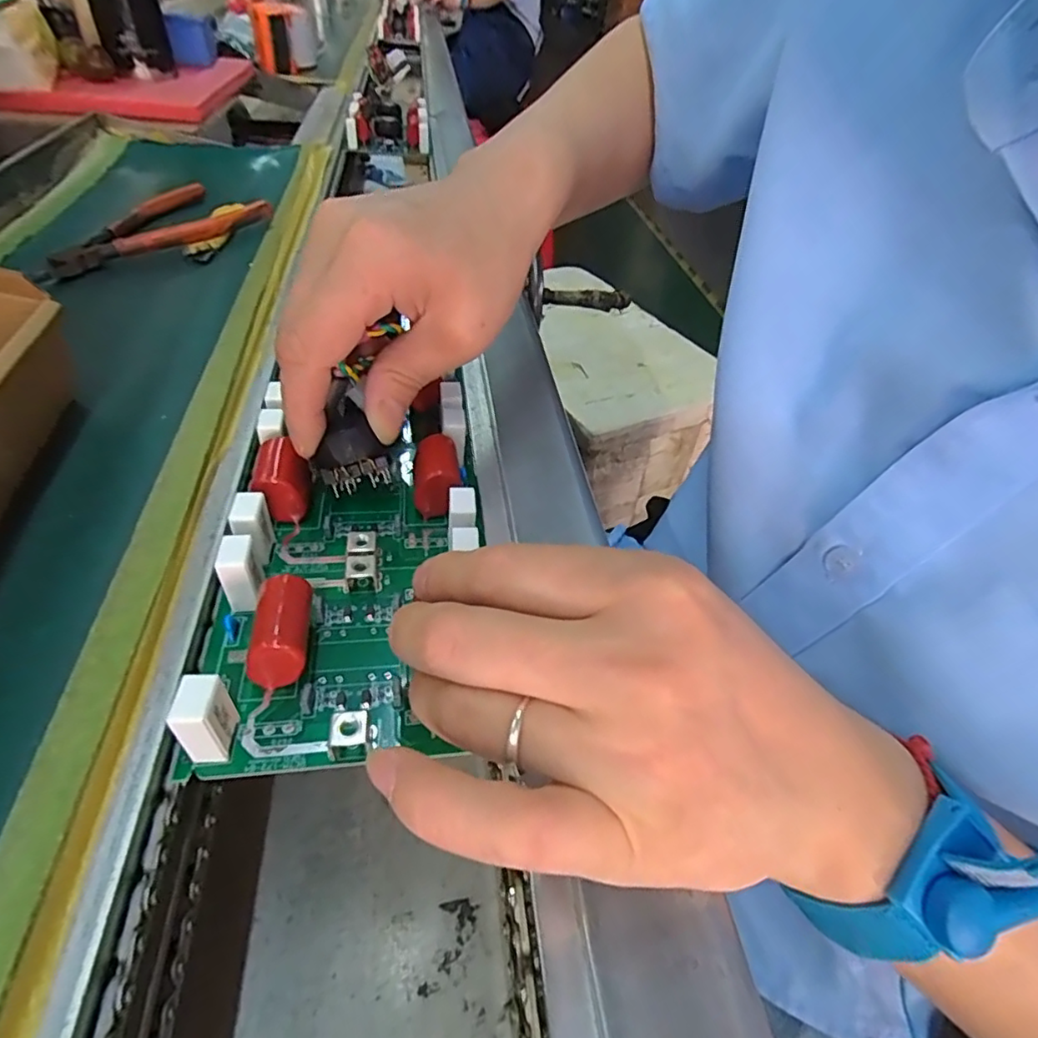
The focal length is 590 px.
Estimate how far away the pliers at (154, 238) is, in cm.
38.9
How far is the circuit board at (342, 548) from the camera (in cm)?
20.8
